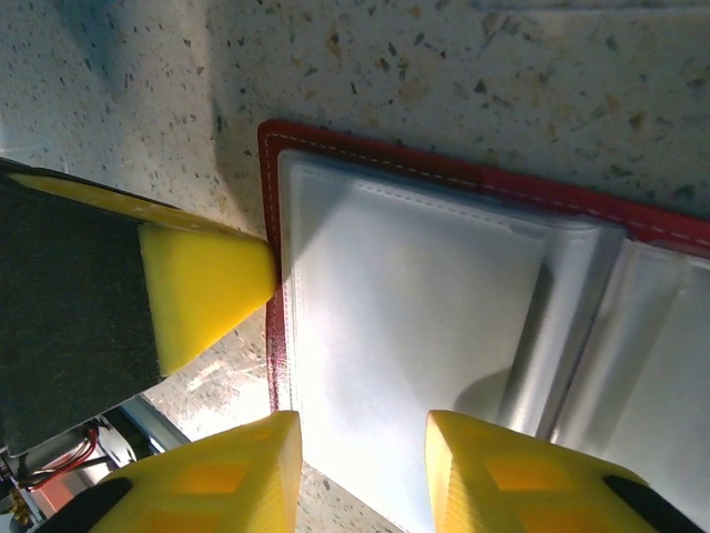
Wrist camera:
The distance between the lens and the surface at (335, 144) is 9.6 centimeters.
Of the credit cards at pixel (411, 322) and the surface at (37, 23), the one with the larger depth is the surface at (37, 23).
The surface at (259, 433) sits 7.9 centimeters from the camera.
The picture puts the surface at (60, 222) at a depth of 8.3 centimeters.
